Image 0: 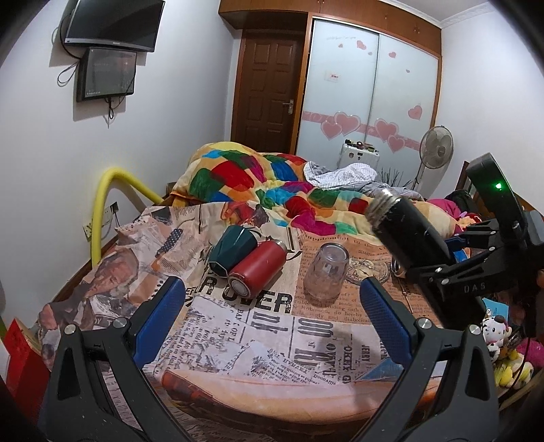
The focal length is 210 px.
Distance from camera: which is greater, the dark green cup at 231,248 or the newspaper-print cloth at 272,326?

the dark green cup

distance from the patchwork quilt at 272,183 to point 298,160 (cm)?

29.0 centimeters

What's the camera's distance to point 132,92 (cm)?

86.0 centimeters

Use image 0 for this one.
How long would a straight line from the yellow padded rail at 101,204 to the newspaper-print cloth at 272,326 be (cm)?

114.8 centimeters

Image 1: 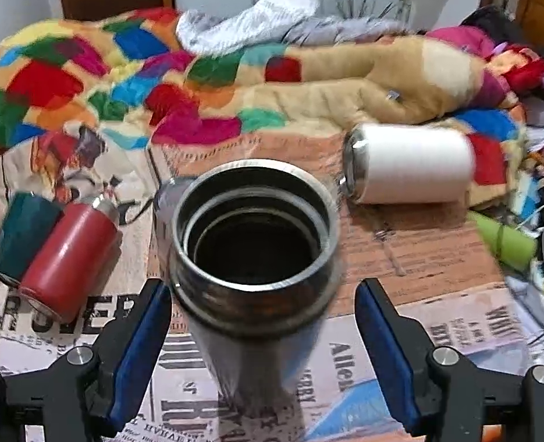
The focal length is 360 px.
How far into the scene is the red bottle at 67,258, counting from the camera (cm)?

27.6 centimeters

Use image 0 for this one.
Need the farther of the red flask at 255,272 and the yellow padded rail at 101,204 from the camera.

the yellow padded rail

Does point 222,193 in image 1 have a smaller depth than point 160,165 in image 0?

yep

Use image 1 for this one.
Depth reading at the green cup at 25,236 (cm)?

27.9 centimeters

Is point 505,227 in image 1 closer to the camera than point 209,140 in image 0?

yep

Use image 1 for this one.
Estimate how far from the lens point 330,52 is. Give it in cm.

70.9 centimeters

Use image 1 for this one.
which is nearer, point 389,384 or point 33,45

point 389,384

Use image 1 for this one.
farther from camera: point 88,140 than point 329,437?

yep

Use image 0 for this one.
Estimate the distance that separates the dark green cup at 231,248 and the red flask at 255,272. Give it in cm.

6.4 centimeters

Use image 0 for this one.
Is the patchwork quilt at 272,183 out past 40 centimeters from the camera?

yep

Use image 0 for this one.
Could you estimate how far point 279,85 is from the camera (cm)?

230.6 centimeters

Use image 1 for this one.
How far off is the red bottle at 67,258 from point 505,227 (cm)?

62.5 centimeters

